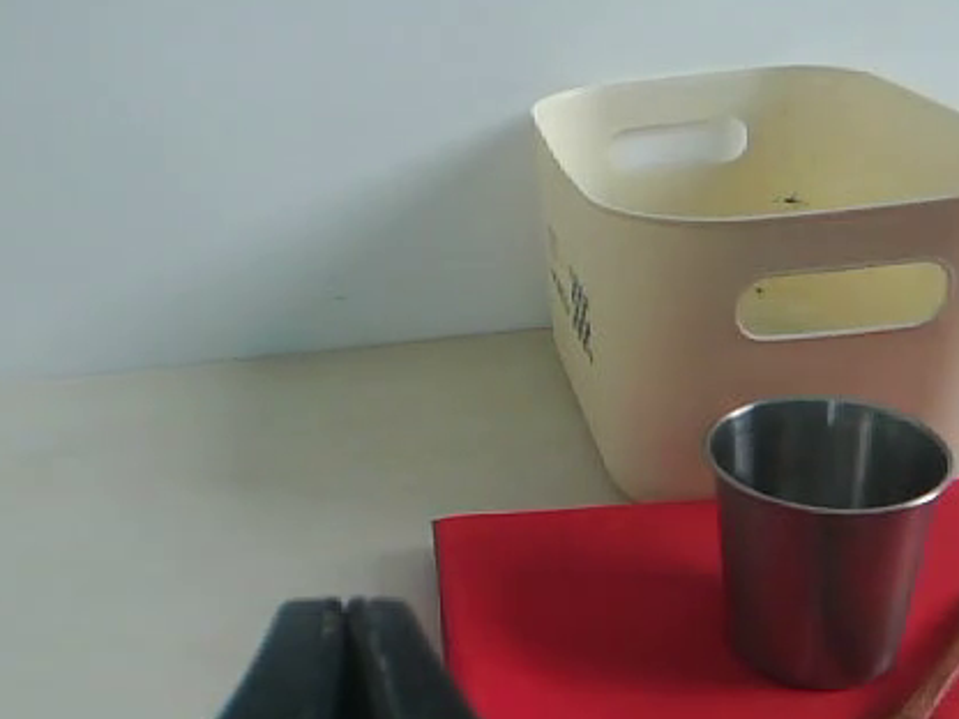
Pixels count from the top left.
Judging by eye, the cup is 34 centimeters from the camera.
A ruler laid along the cup would read about 10 centimeters.
